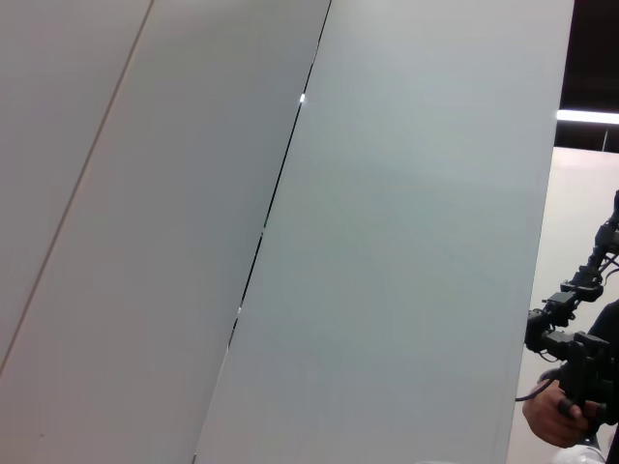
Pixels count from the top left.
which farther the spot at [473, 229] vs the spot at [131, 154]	the spot at [473, 229]
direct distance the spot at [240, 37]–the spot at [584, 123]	321.9 cm
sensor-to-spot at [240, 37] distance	72.8 cm
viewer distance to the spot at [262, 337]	85.4 cm
